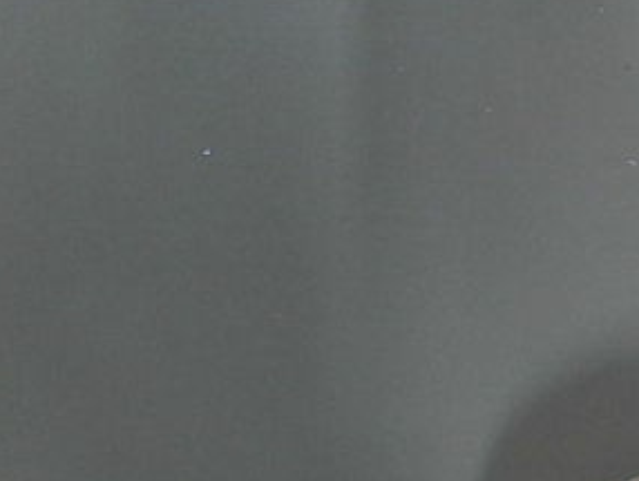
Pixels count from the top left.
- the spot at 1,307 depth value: 377 mm
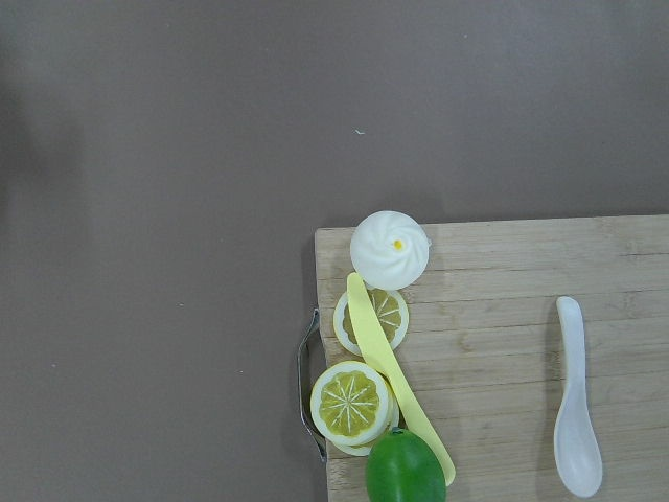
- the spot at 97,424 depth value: 361 mm
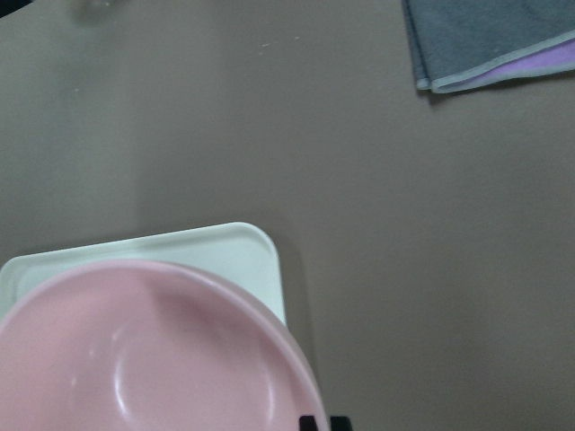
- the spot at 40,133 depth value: 435 mm
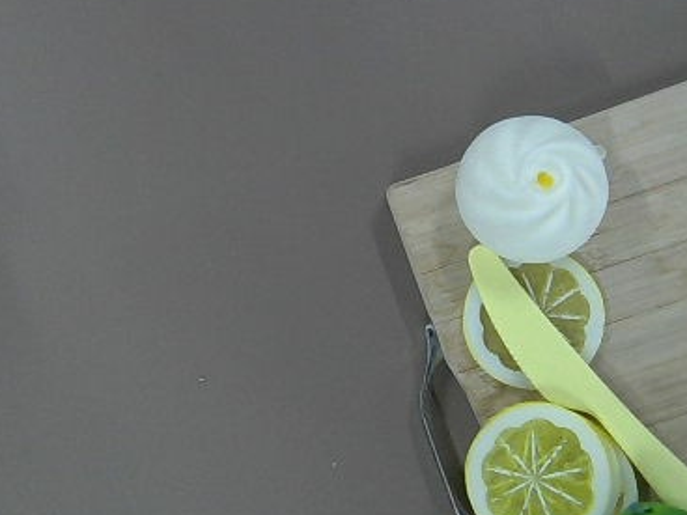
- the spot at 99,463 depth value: 391 mm
